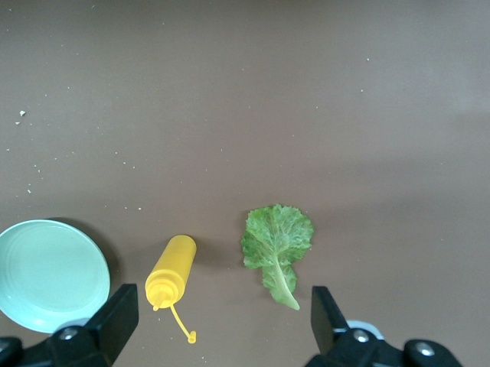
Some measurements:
> Putting the lettuce into the spot the bottle seen at x=165, y=283 currently occupies means moving it which way in the image, left or right?
(A) left (B) right
(A) left
> If a line-scan sensor read this frame column by column starting from the right edge, which would it capture first, the bottle seen at x=165, y=283 or the lettuce?
(A) the bottle (B) the lettuce
(B) the lettuce
